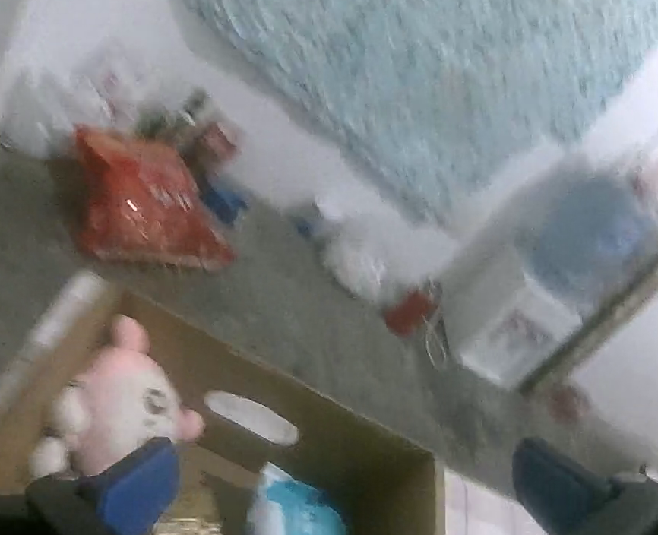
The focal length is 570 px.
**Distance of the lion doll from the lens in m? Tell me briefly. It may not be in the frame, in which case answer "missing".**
missing

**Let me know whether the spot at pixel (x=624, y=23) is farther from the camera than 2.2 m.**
no

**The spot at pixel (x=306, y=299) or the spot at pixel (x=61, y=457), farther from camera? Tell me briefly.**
I'd go with the spot at pixel (x=306, y=299).

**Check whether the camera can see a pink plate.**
no

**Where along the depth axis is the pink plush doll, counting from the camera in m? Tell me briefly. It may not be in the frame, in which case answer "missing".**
0.35 m from the camera.

